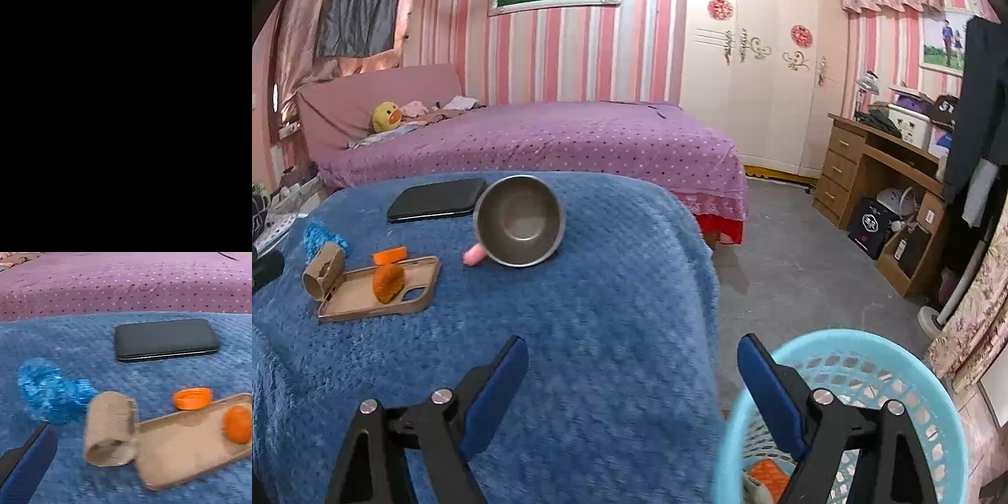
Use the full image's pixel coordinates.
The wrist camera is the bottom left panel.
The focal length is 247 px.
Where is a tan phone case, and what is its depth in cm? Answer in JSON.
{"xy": [188, 448], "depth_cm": 21.3}
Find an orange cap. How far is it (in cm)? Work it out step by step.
Position in the image: (192, 398)
Opposite edges: (172, 399), (212, 399)
Apparent size = 212 - 172 = 40 px
True size ≈ 4.3 cm
Distance from the camera = focal length * true size / apparent size = 247 * 4.3 / 40 = 26.6 cm
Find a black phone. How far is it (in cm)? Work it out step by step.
Position in the image: (166, 340)
Opposite edges: (114, 344), (217, 335)
Apparent size = sqrt((217 - 114)^2 + (344 - 335)^2) = 103 px
True size ≈ 15.7 cm
Distance from the camera = focal length * true size / apparent size = 247 * 15.7 / 103 = 37.6 cm
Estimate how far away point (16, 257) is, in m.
1.789
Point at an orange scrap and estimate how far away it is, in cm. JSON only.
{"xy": [238, 422], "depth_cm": 20.6}
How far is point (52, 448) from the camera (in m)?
0.100
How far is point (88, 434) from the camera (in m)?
0.193
